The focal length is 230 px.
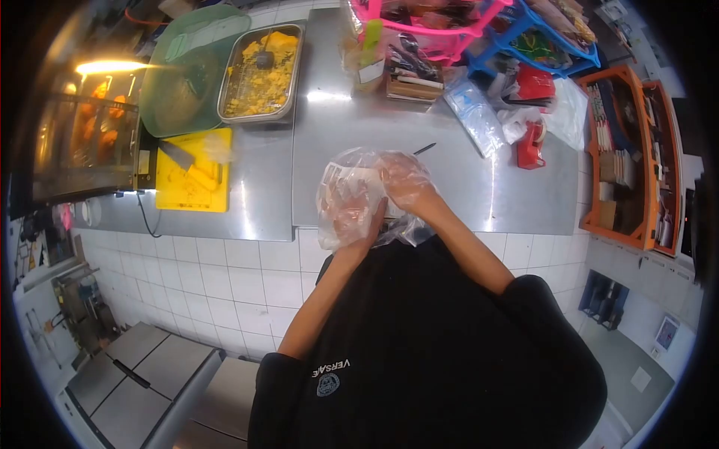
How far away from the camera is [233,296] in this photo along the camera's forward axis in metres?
1.567

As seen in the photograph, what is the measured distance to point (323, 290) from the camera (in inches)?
16.30

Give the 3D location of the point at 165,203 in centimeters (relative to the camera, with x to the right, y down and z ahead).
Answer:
(-67.4, -9.0, 58.3)

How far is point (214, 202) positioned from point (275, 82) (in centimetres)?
38.7

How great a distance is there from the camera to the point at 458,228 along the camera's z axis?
0.365 metres

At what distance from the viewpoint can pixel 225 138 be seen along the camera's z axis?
0.537 meters

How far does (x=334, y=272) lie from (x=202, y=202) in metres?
0.494

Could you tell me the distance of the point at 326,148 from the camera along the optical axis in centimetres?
60.3

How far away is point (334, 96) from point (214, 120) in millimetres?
352

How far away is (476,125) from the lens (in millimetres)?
522

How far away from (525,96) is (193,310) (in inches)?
100.70

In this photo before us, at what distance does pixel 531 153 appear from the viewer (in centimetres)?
49.5

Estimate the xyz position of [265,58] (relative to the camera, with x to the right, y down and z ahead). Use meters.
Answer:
(-0.242, -0.444, 0.434)

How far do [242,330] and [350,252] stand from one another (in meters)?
1.751

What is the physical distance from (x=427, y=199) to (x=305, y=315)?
0.301 metres

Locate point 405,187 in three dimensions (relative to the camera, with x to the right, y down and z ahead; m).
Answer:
(0.078, -0.069, 0.375)

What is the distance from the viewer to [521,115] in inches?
18.14

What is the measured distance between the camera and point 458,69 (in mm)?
467
